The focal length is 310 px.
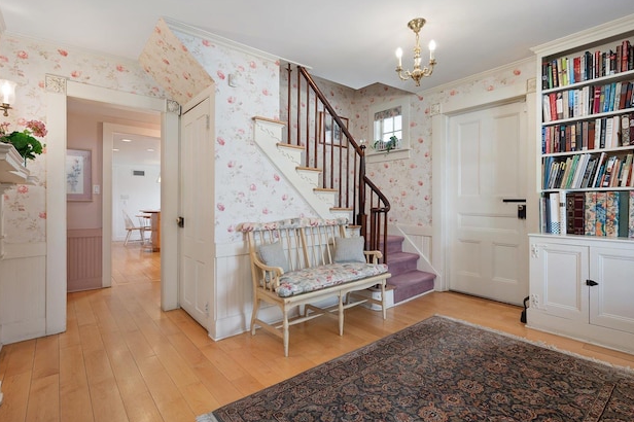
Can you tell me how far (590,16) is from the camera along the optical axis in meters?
2.47

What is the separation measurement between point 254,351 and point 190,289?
112 centimetres

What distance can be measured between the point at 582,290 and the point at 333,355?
6.89 feet

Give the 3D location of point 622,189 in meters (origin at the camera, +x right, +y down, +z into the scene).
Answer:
(2.44, -0.17, 2.51)

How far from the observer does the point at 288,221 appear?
9.92 feet

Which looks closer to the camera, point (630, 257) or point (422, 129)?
point (630, 257)

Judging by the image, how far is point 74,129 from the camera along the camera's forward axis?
14.3ft

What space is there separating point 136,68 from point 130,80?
15 centimetres

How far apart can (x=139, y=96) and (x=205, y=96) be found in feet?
2.84

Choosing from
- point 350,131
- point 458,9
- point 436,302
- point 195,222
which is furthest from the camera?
point 350,131

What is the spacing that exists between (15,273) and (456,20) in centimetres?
418

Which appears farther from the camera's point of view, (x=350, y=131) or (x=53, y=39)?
(x=350, y=131)

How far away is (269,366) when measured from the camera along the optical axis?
2210 millimetres

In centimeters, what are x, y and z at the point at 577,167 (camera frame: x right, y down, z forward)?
(226, -38, 272)

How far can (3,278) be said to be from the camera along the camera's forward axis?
2597mm

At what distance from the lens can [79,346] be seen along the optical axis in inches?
100

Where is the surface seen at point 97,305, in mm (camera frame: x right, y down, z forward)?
(-2486, 1064, 3571)

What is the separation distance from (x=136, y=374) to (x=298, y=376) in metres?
1.09

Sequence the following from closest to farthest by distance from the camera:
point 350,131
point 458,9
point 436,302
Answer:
point 458,9 < point 436,302 < point 350,131

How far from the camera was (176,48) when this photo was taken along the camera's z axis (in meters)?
2.65

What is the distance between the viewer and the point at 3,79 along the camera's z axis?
2.37 meters

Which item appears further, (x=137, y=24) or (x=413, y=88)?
(x=413, y=88)

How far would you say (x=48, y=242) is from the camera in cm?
278
